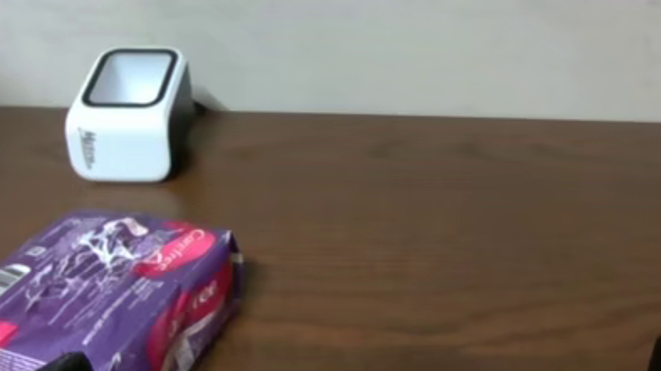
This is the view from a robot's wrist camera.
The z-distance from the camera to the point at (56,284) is 28.3 centimetres.
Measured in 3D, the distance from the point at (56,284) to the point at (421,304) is 21.0 centimetres.
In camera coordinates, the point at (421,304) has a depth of 34.6 centimetres.
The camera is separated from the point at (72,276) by 28.8 centimetres.
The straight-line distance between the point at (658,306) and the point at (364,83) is 36.0 centimetres.
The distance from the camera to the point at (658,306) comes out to 33.5 centimetres.
